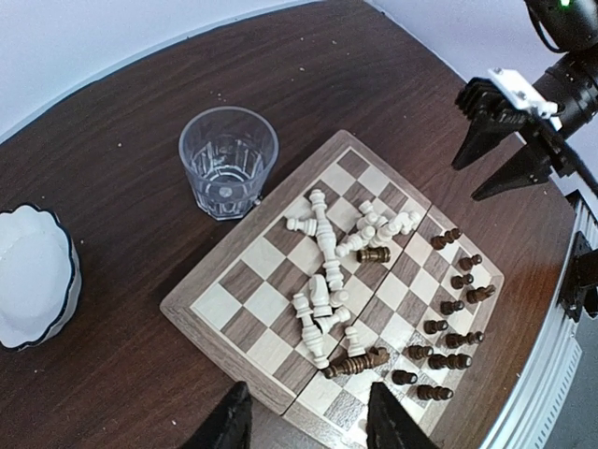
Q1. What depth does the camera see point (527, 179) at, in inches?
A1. It's 8.6 inches away.

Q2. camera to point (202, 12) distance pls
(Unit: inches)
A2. That's 16.3 inches.

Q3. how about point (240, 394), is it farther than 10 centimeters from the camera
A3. no

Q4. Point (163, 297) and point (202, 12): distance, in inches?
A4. Around 17.7 inches.

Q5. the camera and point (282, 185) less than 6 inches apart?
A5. no

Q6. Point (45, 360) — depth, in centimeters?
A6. It's about 21.7 centimeters away.

